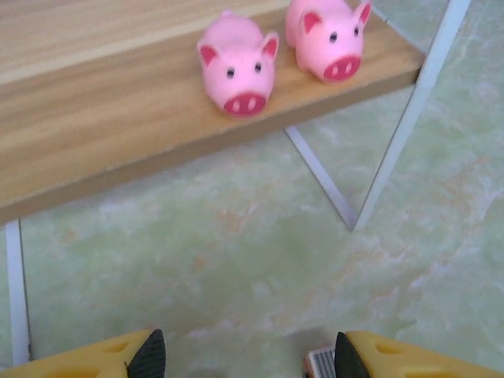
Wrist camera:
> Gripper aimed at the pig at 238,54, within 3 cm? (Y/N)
N
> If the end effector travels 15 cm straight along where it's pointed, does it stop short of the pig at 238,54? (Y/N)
N
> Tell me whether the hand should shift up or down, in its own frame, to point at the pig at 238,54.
up
